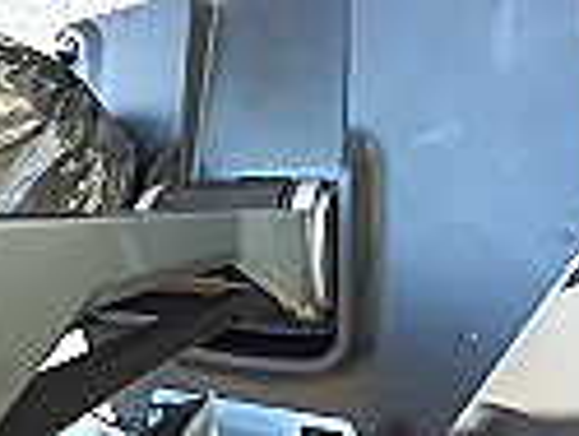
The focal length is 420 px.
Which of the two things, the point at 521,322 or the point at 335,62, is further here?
the point at 335,62

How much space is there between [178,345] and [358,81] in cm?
31.8

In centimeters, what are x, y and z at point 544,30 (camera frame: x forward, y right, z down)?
(37.8, 22.9, -16.9)

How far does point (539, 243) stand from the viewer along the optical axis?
35.6 centimetres

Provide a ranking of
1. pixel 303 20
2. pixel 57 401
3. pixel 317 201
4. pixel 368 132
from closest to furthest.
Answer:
1. pixel 57 401
2. pixel 317 201
3. pixel 368 132
4. pixel 303 20

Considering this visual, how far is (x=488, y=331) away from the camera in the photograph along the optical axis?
0.359 m

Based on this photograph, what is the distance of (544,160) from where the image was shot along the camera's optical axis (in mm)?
367

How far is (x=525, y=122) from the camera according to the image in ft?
1.237

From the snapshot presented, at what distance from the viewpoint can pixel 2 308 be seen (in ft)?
0.385

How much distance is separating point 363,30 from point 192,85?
0.229 m

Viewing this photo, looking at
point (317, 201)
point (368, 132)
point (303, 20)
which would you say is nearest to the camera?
point (317, 201)

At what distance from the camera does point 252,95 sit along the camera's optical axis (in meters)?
0.519

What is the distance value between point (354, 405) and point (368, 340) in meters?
0.062

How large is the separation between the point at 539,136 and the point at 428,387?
242 millimetres

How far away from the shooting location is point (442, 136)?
393 millimetres

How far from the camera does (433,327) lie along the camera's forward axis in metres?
0.371

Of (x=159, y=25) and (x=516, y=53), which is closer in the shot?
(x=516, y=53)

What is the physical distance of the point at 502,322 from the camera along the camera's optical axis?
35.7 centimetres

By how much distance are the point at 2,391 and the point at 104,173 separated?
0.943 ft

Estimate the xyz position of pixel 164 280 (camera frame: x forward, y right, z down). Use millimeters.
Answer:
(192, -57, 29)

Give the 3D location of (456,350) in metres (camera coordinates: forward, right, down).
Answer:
(0.365, 0.145, 0.115)

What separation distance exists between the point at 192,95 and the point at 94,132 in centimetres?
18.9

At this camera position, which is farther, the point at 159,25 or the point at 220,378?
the point at 159,25
